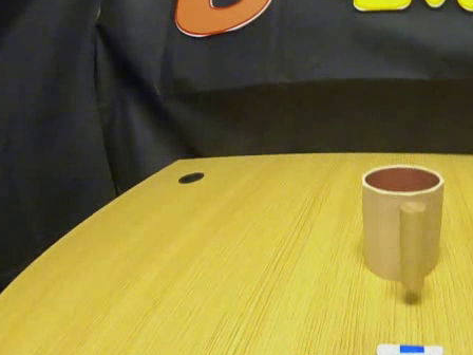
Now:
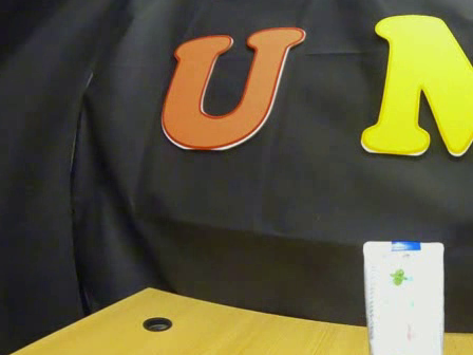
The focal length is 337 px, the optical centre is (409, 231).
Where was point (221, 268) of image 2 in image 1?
[243, 125]
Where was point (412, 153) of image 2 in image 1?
[397, 8]
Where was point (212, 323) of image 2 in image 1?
[237, 170]
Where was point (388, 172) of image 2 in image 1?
[379, 23]
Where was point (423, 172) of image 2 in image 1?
[409, 21]
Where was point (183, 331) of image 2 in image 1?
[212, 179]
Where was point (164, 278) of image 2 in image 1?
[191, 145]
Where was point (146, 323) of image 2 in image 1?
[181, 179]
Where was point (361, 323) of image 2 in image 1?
[366, 150]
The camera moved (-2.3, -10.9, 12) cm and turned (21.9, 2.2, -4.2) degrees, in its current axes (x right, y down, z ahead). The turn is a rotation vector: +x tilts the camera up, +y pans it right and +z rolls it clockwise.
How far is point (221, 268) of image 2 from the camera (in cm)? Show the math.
In image 1: (243, 125)
Lens distortion: too large to triangulate
Depth by eye ≈ 53.4 cm
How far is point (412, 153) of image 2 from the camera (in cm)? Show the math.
In image 1: (397, 8)
Lens distortion: too large to triangulate
Depth by eye ≈ 50.6 cm
